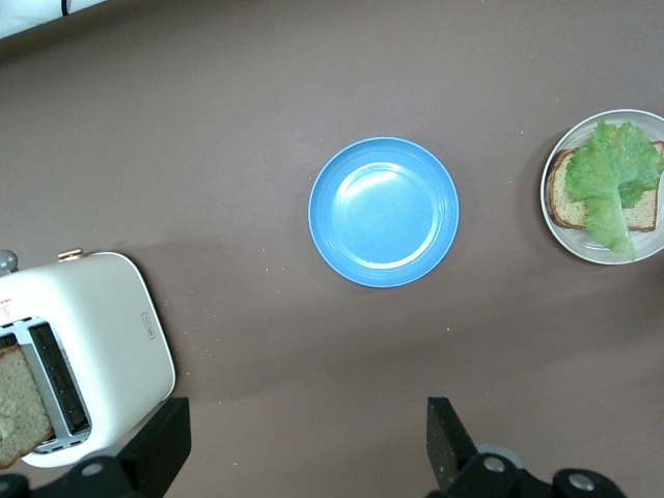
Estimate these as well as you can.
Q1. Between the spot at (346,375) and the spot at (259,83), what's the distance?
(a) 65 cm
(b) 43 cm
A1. b

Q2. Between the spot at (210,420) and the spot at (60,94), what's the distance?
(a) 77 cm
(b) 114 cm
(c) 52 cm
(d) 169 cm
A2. c

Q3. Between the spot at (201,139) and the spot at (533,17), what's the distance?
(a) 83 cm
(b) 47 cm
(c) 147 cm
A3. b

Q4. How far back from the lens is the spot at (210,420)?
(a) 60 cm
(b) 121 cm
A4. a

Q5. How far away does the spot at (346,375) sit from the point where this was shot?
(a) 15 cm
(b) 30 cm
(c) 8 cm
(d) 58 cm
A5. d

